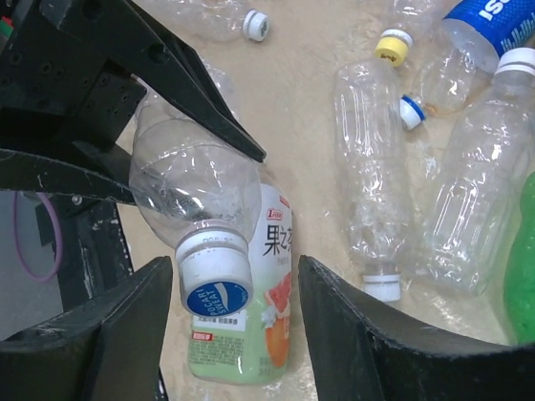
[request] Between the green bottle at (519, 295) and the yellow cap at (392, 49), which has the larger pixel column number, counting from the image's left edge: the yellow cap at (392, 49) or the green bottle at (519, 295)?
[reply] the green bottle
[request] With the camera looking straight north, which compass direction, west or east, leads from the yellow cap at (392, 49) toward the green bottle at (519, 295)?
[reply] east
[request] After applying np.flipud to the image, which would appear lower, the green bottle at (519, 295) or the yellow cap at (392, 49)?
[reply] the yellow cap
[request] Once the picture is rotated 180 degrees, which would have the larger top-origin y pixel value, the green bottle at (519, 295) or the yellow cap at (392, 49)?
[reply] the yellow cap
